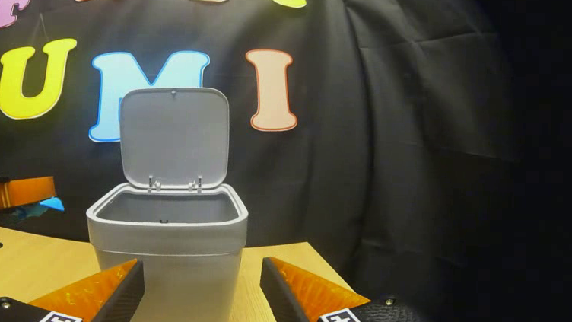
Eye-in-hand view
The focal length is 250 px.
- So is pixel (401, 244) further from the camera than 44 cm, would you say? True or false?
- true
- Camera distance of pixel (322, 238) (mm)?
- 857 mm
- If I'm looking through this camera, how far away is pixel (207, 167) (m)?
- 0.412 m
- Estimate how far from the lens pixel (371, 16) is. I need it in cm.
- 75.0 cm
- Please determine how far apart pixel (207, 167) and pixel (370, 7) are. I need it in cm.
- 92.5 cm
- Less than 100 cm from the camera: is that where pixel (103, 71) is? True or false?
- true
